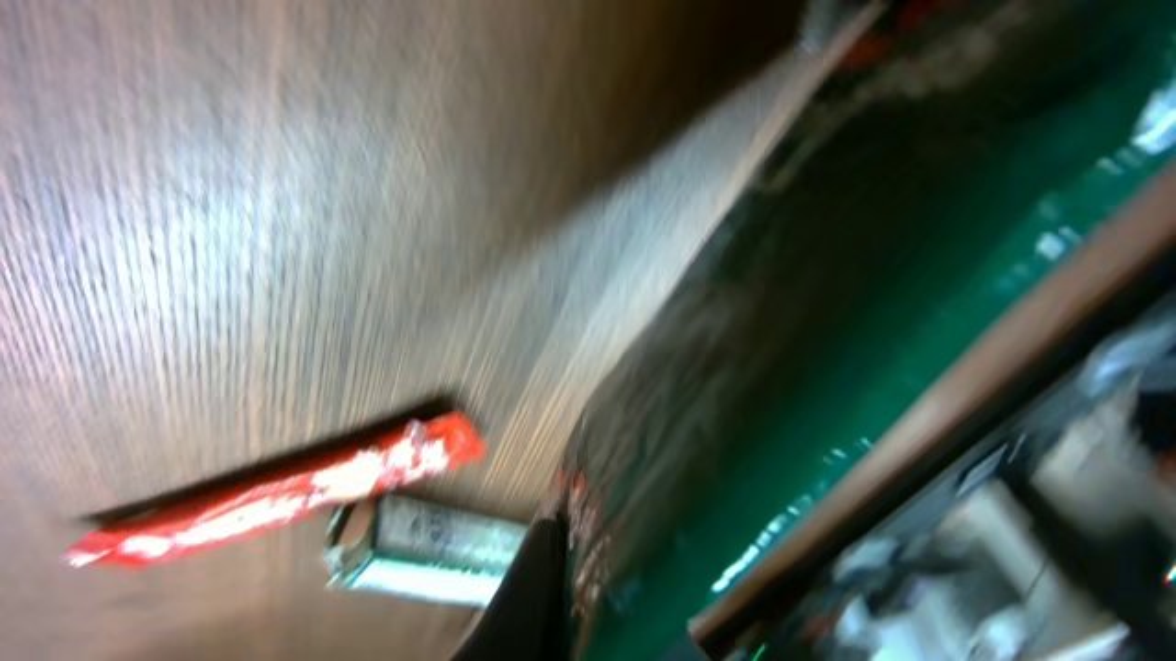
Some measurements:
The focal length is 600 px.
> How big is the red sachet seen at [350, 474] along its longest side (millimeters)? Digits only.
174
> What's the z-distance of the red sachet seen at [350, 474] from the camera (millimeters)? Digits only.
225
